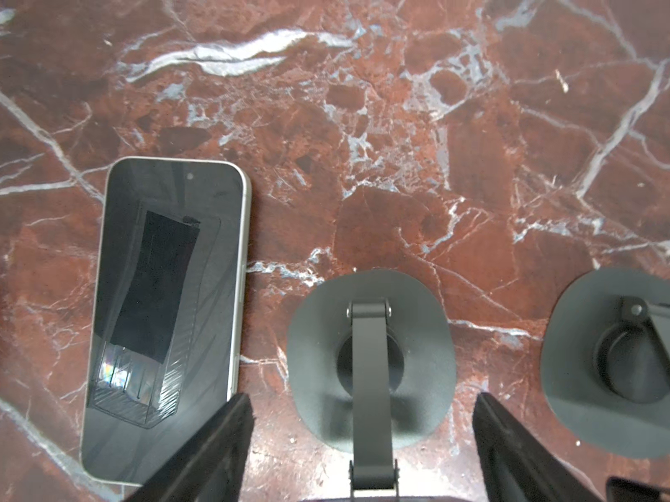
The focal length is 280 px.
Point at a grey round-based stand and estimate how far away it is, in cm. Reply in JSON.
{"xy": [605, 385], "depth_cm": 13.7}
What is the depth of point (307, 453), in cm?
13.9
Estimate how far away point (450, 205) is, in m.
0.145
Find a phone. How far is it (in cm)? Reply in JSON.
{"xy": [176, 218], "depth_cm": 13.9}
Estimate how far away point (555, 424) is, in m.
0.138
